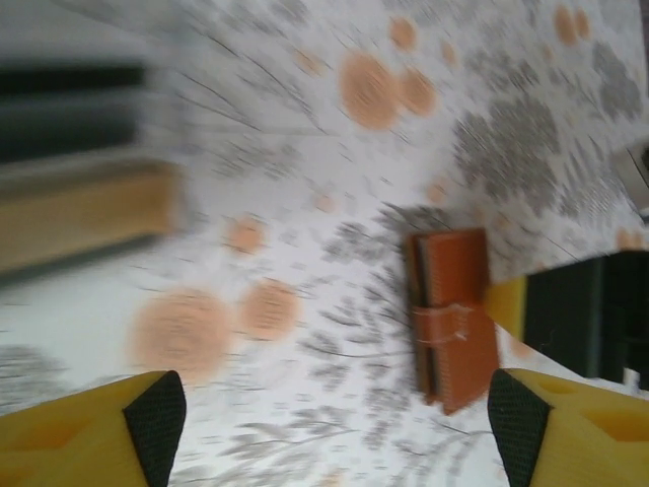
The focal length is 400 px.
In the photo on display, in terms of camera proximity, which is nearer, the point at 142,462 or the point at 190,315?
the point at 142,462

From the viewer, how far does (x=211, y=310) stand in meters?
0.178

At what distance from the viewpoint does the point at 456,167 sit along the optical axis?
11.00 inches

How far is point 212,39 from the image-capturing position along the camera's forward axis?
7.31 inches

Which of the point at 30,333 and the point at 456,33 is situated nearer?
the point at 30,333

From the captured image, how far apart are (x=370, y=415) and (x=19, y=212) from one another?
0.191 metres

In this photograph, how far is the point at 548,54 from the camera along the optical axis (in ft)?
1.196

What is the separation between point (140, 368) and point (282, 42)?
17.2 cm

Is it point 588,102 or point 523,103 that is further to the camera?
point 588,102

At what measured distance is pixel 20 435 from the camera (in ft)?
0.213

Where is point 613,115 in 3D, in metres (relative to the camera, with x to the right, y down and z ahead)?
(0.318, -0.144, 0.436)

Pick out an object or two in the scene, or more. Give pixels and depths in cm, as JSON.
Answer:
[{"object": "blurred rail", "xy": [81, 214], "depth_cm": 12.1}, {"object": "card holder", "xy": [454, 315], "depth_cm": 23.2}]

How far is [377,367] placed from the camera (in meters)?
0.228

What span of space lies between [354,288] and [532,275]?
3.75 inches

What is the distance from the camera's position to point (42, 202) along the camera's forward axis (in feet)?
0.359

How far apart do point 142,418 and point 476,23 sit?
1.122ft

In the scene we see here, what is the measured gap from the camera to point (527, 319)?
0.207 meters

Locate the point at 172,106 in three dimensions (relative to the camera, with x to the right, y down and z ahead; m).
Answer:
(-0.069, -0.061, 0.174)
